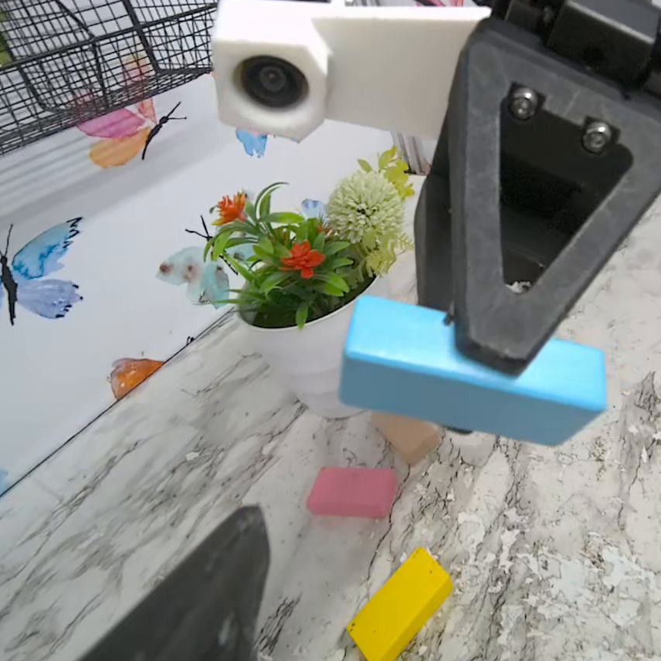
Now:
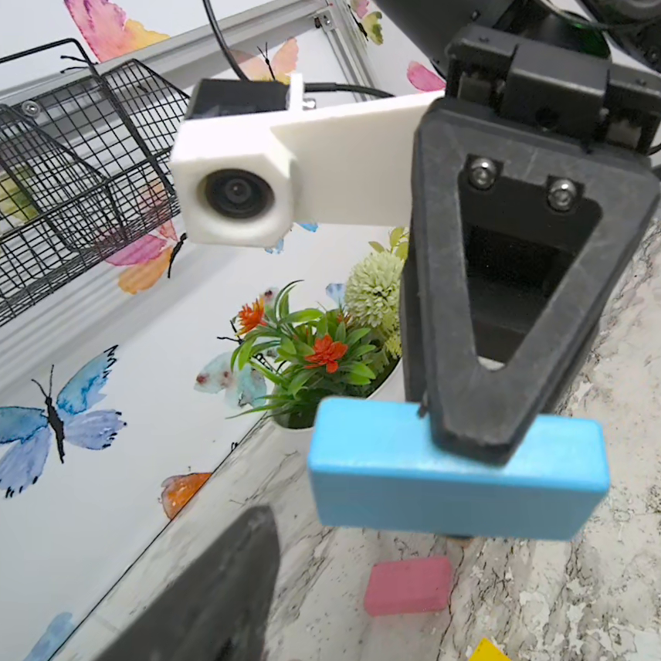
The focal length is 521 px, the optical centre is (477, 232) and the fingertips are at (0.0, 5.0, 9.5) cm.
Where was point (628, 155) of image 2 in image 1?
out of view
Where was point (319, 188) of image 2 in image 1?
[351, 89]
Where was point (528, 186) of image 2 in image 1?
[566, 123]
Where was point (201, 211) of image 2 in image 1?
[234, 93]
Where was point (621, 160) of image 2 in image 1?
[656, 110]
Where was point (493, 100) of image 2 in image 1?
[540, 29]
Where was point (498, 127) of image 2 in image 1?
[544, 58]
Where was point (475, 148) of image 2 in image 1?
[520, 77]
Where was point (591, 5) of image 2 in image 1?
out of view
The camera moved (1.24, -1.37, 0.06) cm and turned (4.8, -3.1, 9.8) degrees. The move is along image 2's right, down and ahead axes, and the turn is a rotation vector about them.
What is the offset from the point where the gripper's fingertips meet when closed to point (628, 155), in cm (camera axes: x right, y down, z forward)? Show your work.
Same point in image 1: out of view, so can't triangulate
Depth ≈ 13.4 cm
Right of the camera = (x - centre x) × depth / focal length = (628 - 477) × 13.4 / 521 = 3.9 cm
Down from the camera = (y - centre y) × depth / focal length = (155 - 232) × 13.4 / 521 = -2.0 cm
From the fingertips = (right, down, depth) - fingertips = (3.9, -2.0, 13.4) - (0.0, 5.0, 9.5) = (3.9, -7.0, 3.9) cm
Between the fingers? no
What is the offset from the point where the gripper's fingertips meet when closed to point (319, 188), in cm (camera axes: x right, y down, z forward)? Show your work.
Same point in image 1: (351, 89)
Lens distortion: small, but non-square pixels can throw off triangulation
Depth ≈ 16.4 cm
Right of the camera = (x - centre x) × depth / focal length = (319 - 477) × 16.4 / 521 = -5.0 cm
Down from the camera = (y - centre y) × depth / focal length = (188 - 232) × 16.4 / 521 = -1.4 cm
From the fingertips = (right, down, depth) - fingertips = (-5.0, -1.4, 16.4) - (0.0, 5.0, 9.5) = (-5.0, -6.4, 6.9) cm
Between the fingers? no
